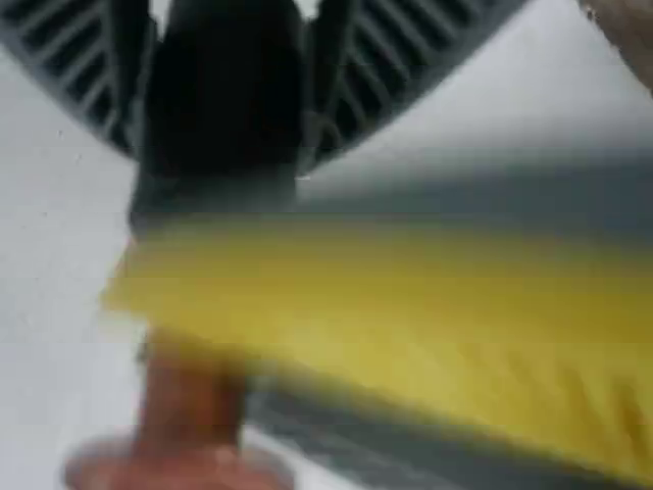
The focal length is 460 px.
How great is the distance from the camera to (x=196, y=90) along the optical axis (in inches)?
3.27

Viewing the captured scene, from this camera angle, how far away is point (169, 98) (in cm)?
8.3

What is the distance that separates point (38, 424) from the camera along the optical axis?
0.800 feet

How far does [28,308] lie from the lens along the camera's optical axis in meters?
0.284

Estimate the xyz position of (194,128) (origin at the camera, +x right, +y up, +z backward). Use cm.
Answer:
(-2.2, 1.9, -8.1)

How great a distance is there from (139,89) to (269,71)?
0.024m

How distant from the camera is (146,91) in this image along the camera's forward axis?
0.086m

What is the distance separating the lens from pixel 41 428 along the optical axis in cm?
24.3

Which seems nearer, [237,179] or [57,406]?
[237,179]

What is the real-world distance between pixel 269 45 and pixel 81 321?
245mm

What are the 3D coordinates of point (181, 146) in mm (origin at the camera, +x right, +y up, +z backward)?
(-24, 16, -80)

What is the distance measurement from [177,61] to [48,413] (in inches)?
9.29

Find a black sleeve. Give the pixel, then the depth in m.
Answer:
[219,92], 0.083 m

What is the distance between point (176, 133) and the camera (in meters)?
0.080

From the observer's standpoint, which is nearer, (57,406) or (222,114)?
(222,114)

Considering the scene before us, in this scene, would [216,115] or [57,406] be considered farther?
[57,406]

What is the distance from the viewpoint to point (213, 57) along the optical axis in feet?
0.280
